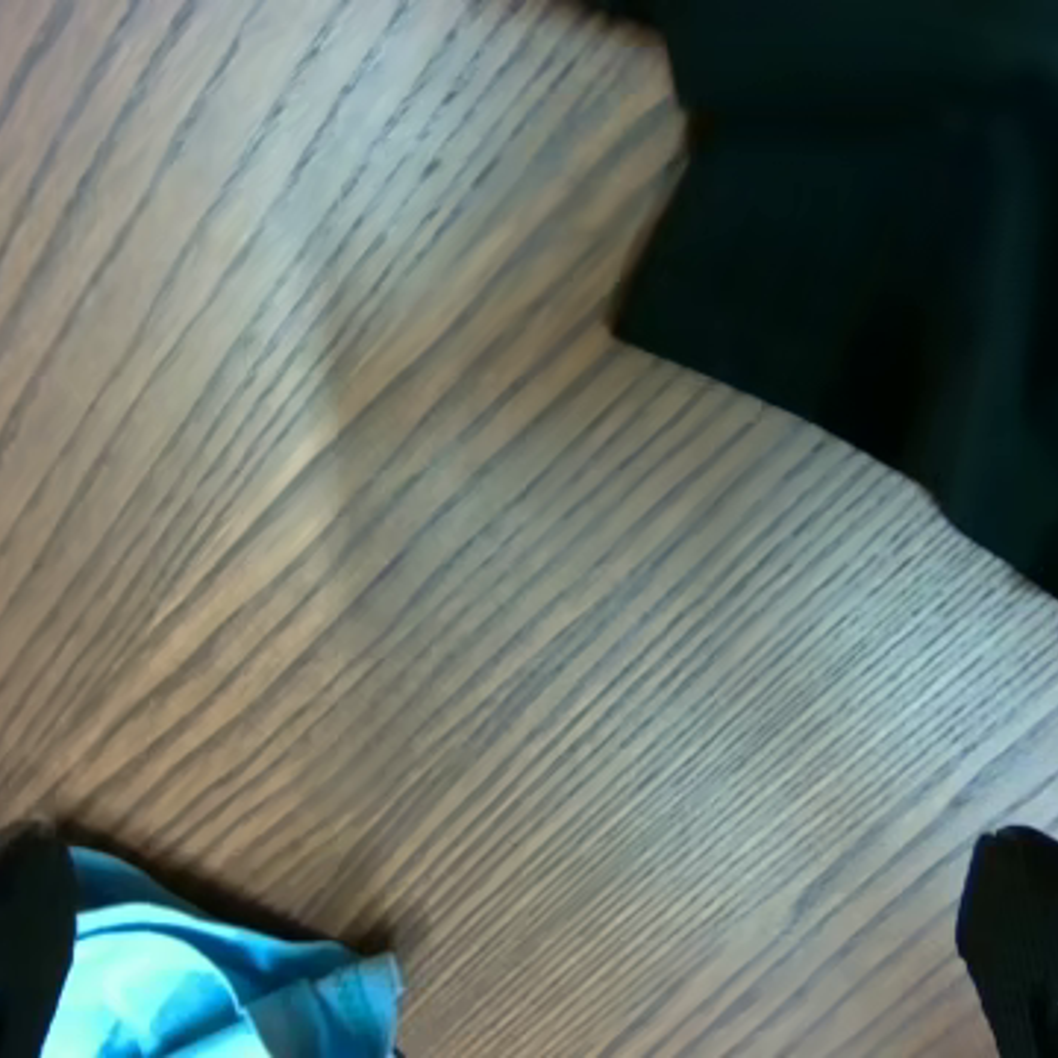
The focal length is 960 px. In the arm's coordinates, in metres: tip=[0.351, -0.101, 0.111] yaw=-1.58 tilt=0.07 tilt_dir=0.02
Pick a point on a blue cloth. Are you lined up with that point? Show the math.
Blue cloth: at (189, 985)
Spot straight below the gripper: (522, 495)
Offset right in the picture ≈ -0.083 m
Offset up in the picture ≈ -0.128 m
Picture right, in the arm's axes = (cos(yaw), sin(yaw)) = (cos(-1.58), sin(-1.58)) = (-0.009, -1.000)
Picture up, in the arm's axes = (-sin(yaw), cos(yaw)) = (1.000, -0.009)
Move = offset right * picture right + offset up * picture up = -0.083 * (-0.009, -1.000) + (-0.128) * (1.000, -0.009) = (-0.127, 0.084) m
New position = tip + move = (0.351, -0.101) + (-0.127, 0.084) = (0.224, -0.017) m
Length of the move = sqrt((-0.127)^2 + 0.084^2) = 0.152 m
Lined up (within 0.02 m)? 0.152 >= 0.02, so no
